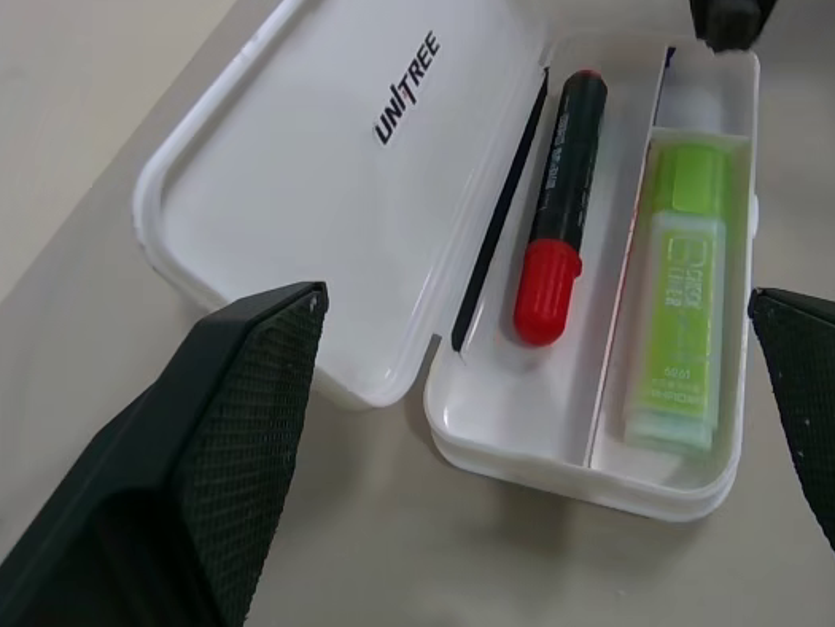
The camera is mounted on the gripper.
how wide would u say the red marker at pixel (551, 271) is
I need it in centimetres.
1.7
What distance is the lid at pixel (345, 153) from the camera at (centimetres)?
16.6
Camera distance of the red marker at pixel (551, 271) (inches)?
7.8
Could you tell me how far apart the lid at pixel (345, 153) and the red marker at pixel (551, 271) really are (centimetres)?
7.2
